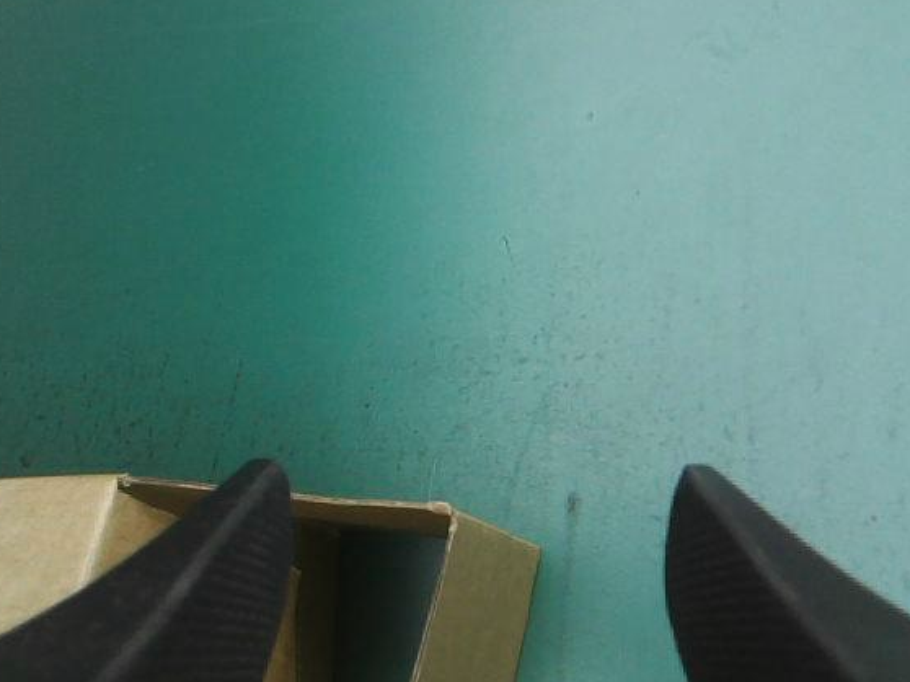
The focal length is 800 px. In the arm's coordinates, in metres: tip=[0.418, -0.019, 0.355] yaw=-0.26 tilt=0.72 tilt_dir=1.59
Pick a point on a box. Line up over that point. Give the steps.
Box: pixel (488, 609)
Spot straight below the gripper: (602, 567)
Error right in the picture ≈ -0.041 m
Error up in the picture ≈ -0.018 m
Picture right, in the arm's axes = (cos(yaw), sin(yaw)) = (cos(-0.26), sin(-0.26)) = (0.966, -0.257)
Picture up, in the arm's axes = (-sin(yaw), cos(yaw)) = (0.257, 0.966)
Move = error right · picture right + error up · picture up = -0.041 · (0.966, -0.257) + (-0.018) · (0.257, 0.966) = (-0.044, -0.007) m
Goal = tip + move = (0.418, -0.019) + (-0.044, -0.007) = (0.374, -0.026) m
Length of the move = √((-0.044)² + (-0.007)²) = 0.045 m
Lined up already (within 0.02 m)? 0.045 ≥ 0.02, so no
